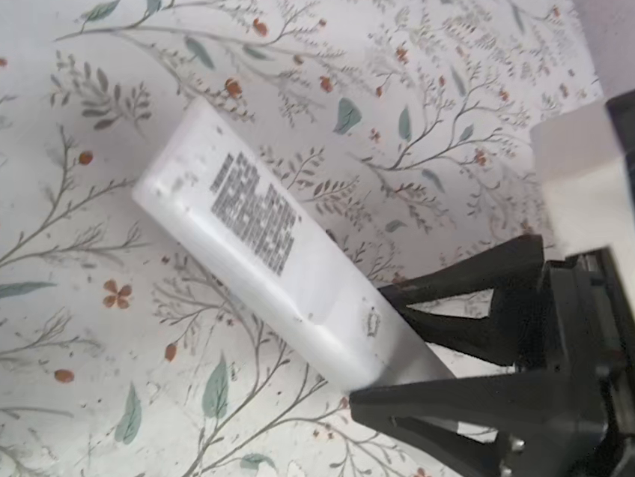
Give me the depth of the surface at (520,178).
48.7 centimeters

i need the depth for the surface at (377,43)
41.3 centimeters

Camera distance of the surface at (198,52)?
30.5 centimeters

